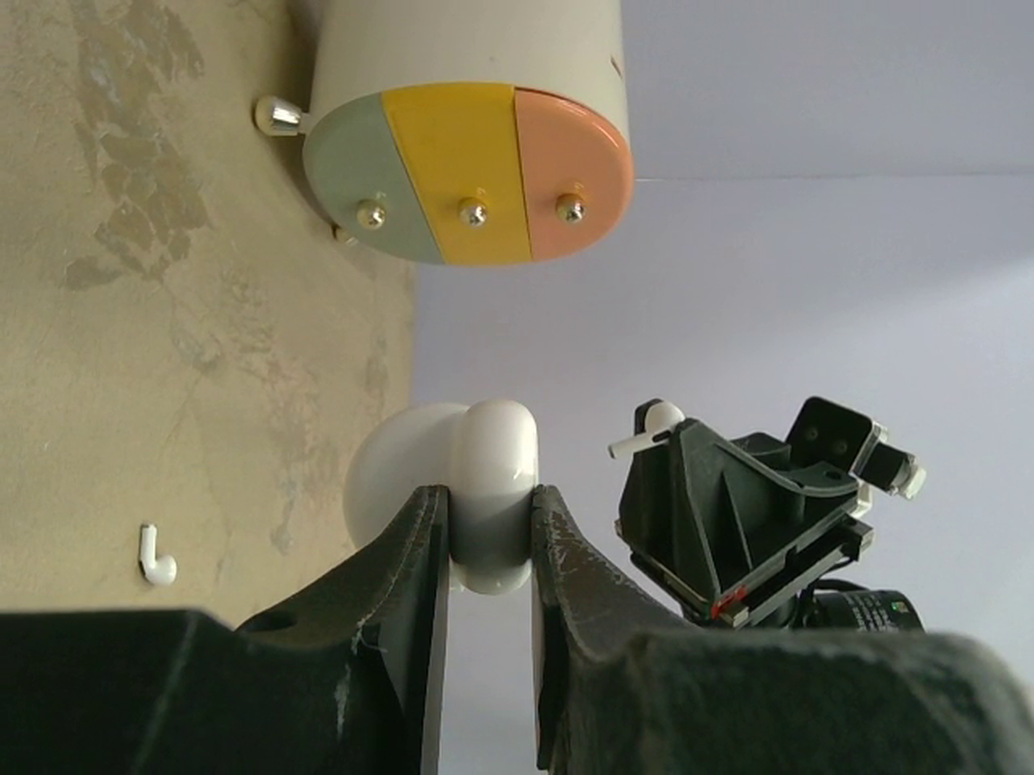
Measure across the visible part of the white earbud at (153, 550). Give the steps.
Physical span ≈ 3.3 cm
Edges: (145, 524), (165, 586)
Span in the image = √((165 − 145)² + (586 − 524)²) = 65 px
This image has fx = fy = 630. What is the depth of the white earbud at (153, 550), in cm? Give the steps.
Depth = focal length × physical span / span in the image = 630 × 3.3 / 65 = 32.0 cm
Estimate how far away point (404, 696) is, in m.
0.09
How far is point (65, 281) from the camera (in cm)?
25.8
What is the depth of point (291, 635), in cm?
6.6
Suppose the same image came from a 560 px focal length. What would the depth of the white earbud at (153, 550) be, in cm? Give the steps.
Depth = focal length × physical span / span in the image = 560 × 3.3 / 65 = 28.4 cm
